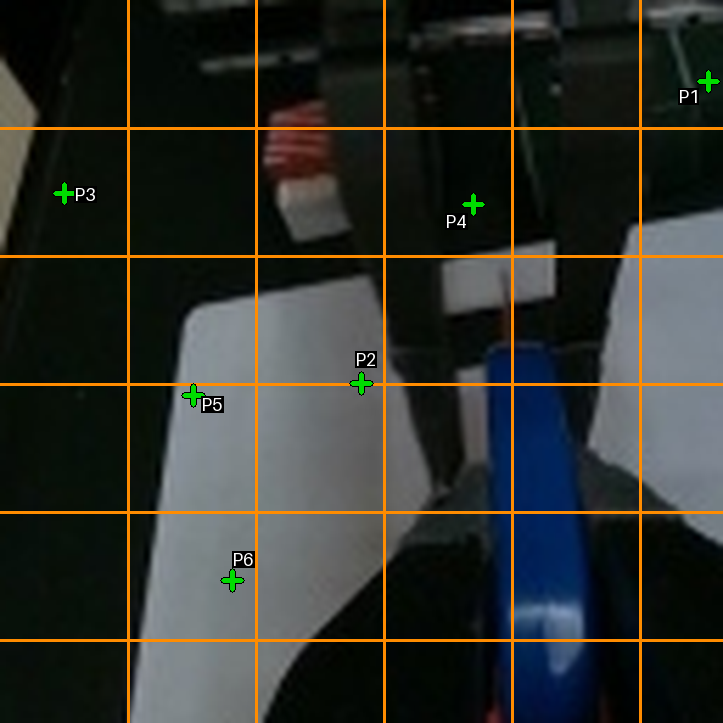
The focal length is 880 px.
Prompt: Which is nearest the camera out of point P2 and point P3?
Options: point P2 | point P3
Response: point P2

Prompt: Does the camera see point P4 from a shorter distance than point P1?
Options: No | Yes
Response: No

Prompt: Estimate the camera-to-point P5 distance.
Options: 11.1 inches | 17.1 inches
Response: 17.1 inches

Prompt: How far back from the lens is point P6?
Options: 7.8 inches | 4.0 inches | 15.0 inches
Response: 15.0 inches

